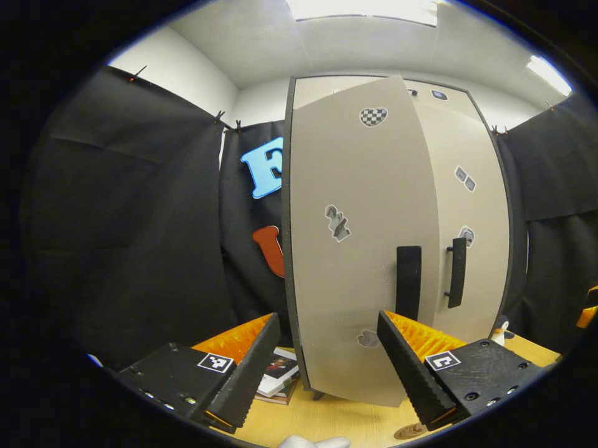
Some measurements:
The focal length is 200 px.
The distance between the lens and point (333,79) is 14.6 inches.
The camera sees point (205,247) at a depth of 33.6 inches.
Comparing point (242,261) and point (341,157), the smaller distance from the camera belongs to point (341,157).
